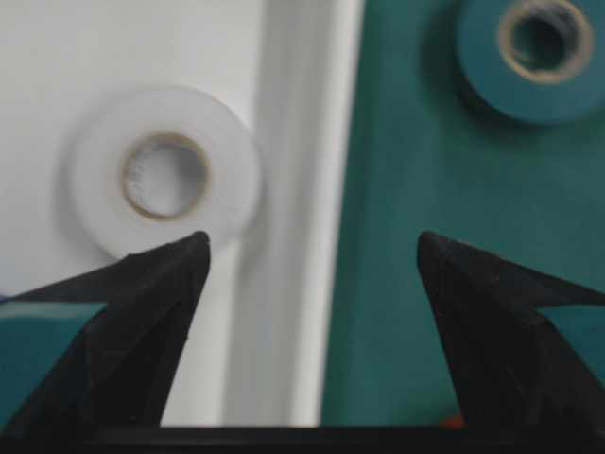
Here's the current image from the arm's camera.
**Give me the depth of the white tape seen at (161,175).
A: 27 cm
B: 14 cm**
A

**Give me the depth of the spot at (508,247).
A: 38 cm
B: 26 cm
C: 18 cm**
B

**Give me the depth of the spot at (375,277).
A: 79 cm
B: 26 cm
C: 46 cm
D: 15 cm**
B

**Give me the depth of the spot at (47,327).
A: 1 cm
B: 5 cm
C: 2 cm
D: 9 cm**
D

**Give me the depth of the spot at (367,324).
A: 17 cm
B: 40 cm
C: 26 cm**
C

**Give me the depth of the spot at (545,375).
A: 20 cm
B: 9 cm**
B

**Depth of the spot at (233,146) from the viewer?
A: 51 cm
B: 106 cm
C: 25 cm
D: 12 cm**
C

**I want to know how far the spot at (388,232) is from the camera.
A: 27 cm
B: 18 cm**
A

